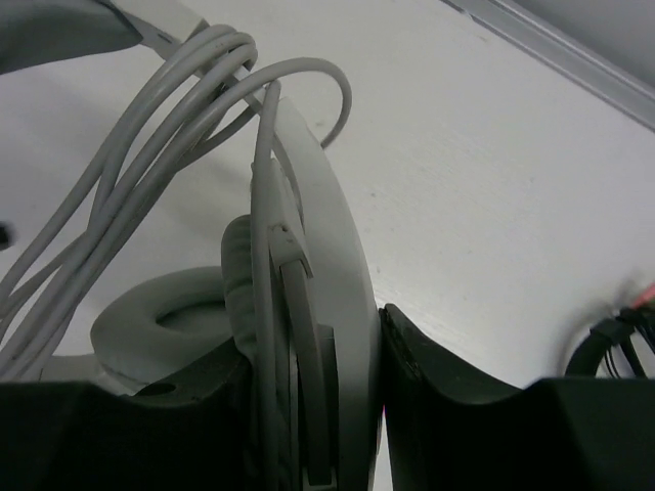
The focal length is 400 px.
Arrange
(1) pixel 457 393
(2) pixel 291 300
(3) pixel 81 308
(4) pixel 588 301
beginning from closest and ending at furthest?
(1) pixel 457 393 → (2) pixel 291 300 → (3) pixel 81 308 → (4) pixel 588 301

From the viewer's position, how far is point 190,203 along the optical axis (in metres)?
0.380

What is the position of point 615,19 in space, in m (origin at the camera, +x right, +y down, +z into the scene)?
(0.291, -0.235, 0.410)

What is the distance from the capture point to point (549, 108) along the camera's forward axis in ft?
1.356

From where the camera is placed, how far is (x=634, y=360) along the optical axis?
388 mm

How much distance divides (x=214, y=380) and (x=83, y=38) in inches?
4.42

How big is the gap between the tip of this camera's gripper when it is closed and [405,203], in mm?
265

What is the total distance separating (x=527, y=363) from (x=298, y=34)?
0.397 metres

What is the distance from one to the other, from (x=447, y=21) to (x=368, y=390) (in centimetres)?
42.8

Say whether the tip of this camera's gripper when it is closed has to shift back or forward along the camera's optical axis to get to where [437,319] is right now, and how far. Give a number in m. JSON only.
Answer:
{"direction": "forward", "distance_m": 0.240}

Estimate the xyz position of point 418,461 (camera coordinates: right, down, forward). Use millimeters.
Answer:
(15, 39, 72)

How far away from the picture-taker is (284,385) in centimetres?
9.2

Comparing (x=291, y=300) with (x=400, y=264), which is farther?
(x=400, y=264)

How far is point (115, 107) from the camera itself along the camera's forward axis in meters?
0.382

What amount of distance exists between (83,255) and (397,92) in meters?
0.354

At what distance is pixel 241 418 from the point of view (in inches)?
2.98

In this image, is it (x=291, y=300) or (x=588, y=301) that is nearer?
(x=291, y=300)

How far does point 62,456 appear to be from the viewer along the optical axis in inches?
1.25

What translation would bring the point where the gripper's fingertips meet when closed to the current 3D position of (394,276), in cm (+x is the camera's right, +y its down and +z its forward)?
(6.2, 0.4, 24.0)

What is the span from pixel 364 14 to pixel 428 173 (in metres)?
0.175

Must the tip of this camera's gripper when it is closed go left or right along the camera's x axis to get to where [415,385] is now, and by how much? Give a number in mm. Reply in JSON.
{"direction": "right", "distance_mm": 17}

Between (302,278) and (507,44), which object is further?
(507,44)

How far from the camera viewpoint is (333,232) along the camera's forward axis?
0.108 metres

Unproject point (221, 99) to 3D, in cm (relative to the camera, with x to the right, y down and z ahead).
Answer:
(-3.0, -4.1, 11.0)

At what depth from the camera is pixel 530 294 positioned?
0.397 m

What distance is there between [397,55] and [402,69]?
0.049 ft

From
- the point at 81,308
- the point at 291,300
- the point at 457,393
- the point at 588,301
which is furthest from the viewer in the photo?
the point at 588,301
